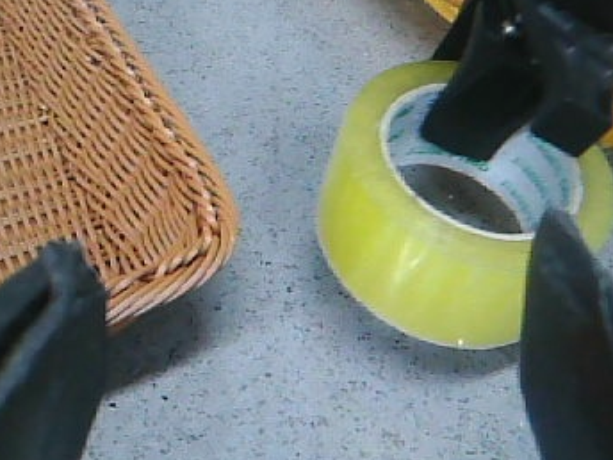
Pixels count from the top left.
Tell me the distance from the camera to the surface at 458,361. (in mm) 375 mm.
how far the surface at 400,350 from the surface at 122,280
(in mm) 128 mm.
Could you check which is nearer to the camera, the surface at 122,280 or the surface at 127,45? The surface at 122,280.
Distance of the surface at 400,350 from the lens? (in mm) 378 mm.
